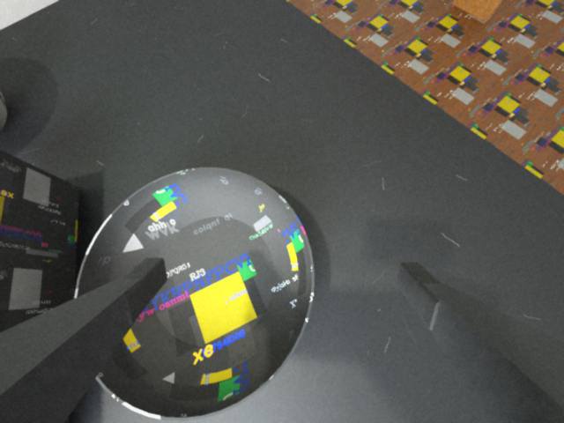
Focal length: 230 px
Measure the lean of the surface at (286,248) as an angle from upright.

47 deg

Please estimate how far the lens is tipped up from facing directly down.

19 deg

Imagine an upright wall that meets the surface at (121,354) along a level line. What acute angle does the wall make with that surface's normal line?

57 deg

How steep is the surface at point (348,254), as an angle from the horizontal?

0 deg

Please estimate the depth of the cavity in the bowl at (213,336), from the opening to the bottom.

3.6 centimetres

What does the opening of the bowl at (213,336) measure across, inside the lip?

14.9 centimetres

